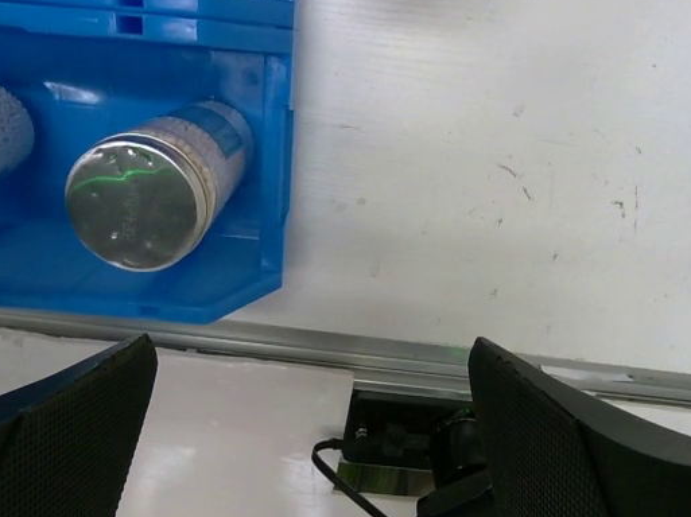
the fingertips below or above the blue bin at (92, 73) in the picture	Below
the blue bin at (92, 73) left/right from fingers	Left 15.0 cm
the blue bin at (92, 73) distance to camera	33.6 cm
